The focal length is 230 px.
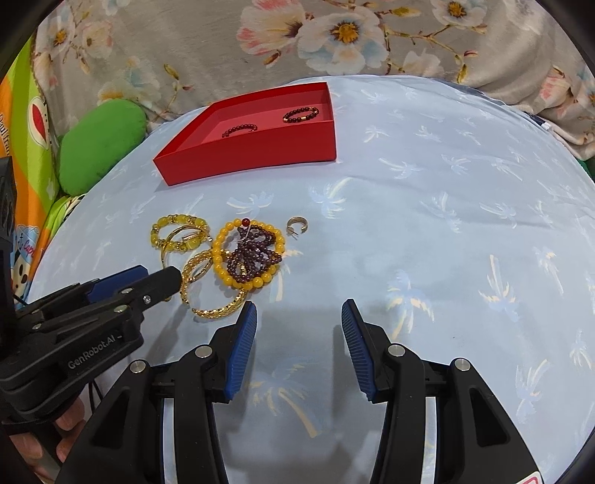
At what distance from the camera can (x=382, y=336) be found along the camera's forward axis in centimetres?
8.7

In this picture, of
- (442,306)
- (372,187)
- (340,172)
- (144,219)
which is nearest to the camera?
(442,306)

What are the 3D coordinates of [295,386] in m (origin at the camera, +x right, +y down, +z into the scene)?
(-0.002, 0.080, 0.119)

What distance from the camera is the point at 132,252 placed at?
8.63 inches

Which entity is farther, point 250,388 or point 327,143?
point 327,143

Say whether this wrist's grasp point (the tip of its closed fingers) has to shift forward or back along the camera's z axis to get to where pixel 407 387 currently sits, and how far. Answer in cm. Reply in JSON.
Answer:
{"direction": "back", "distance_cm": 7.2}

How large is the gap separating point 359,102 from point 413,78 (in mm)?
212

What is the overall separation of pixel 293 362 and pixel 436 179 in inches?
8.68

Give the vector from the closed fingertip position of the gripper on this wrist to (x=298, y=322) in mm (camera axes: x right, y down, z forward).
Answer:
(-1, 10, 14)

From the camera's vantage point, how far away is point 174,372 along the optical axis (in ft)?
0.23

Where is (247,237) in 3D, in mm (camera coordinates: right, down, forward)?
(-40, -10, 178)

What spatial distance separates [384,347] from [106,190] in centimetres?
56.7

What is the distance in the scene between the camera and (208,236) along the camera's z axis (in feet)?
0.68

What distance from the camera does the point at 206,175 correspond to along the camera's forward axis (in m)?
0.27

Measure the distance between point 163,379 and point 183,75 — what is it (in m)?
0.71

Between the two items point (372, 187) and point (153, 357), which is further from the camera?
point (372, 187)

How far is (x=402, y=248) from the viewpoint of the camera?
16.3 cm

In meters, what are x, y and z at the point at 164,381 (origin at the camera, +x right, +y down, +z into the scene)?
(-0.049, 0.047, 0.063)

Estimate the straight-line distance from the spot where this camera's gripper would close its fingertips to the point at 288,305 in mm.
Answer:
25

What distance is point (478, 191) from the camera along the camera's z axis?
0.617 feet

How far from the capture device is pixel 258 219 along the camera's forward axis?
0.21 meters

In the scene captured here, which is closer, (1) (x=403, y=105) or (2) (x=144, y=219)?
(2) (x=144, y=219)

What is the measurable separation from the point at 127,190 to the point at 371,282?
42.0 centimetres

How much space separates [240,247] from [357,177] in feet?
0.44

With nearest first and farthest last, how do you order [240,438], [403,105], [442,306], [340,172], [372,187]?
[240,438] → [442,306] → [372,187] → [340,172] → [403,105]

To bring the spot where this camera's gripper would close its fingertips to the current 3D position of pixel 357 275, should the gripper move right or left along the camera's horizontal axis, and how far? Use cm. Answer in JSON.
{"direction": "right", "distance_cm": 3.9}

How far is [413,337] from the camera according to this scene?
0.12 m
